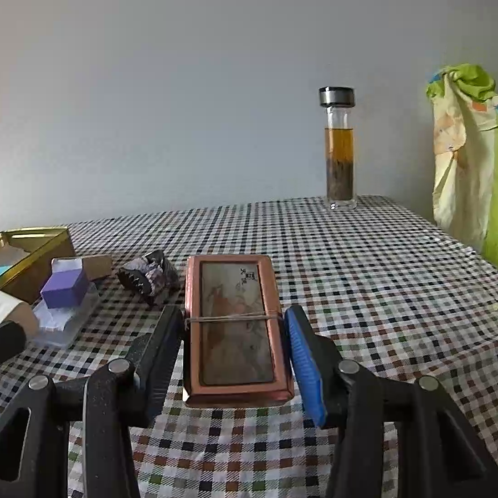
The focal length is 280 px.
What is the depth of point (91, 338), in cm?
21.2
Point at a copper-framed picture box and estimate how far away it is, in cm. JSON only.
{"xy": [237, 361], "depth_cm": 9.9}
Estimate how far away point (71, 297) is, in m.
0.21
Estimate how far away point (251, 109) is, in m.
0.47
